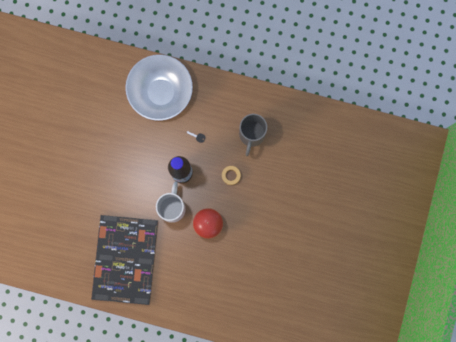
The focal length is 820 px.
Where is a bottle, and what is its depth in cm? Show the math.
Location: (180, 169)
Edge pixels: (170, 174), (190, 165)
Size in pixels = √((190 - 170)² + (174 - 165)²) = 22 px
True size ≈ 5.8 cm
Depth = focal length × true size / size in pixels = 820 × 5.8 / 22 = 216.2 cm
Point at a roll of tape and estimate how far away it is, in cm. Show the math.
Location: (227, 169)
Edge pixels: (224, 168), (237, 181)
Size in pixels = √((237 - 224)² + (181 - 168)²) = 18 px
True size ≈ 5.1 cm
Depth = focal length × true size / size in pixels = 820 × 5.1 / 18 = 232.3 cm
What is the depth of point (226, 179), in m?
2.27
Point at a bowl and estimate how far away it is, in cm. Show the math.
Location: (159, 87)
Edge pixels: (135, 64), (181, 110)
Size in pixels = √((181 - 135)² + (110 - 64)²) = 65 px
True size ≈ 17.9 cm
Depth = focal length × true size / size in pixels = 820 × 17.9 / 65 = 225.8 cm
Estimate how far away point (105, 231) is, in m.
2.25
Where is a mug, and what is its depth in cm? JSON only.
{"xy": [252, 130], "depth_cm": 229.5}
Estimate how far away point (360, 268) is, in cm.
225.7
